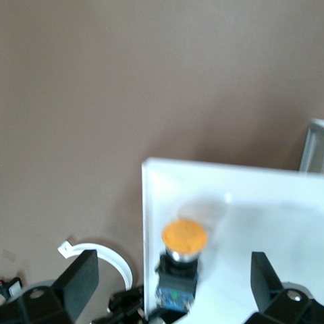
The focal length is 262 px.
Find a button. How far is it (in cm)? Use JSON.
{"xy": [182, 245], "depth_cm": 21.6}
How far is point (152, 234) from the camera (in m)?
0.249
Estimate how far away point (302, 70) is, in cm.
37.7
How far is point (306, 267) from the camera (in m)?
0.239
